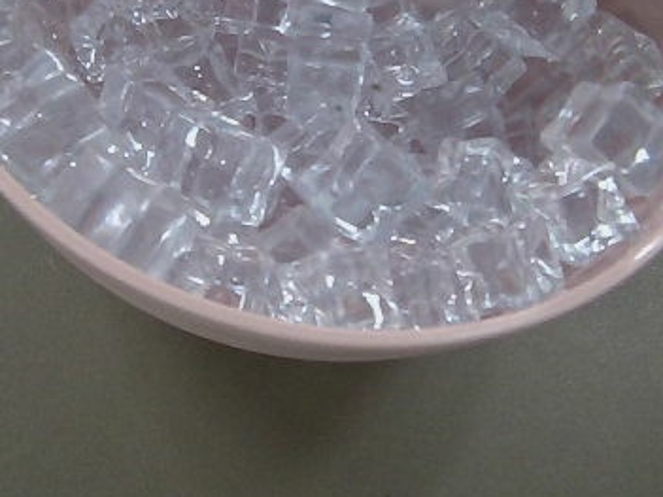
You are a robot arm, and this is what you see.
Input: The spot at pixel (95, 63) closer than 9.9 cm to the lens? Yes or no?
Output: no
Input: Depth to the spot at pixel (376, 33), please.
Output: roughly 24.4 cm
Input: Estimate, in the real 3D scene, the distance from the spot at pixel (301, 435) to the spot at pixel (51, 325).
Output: roughly 8.0 cm
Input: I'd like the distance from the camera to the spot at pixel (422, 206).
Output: roughly 22.2 cm
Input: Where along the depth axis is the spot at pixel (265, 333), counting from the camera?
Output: roughly 17.0 cm
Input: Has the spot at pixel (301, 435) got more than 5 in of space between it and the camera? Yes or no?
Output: yes
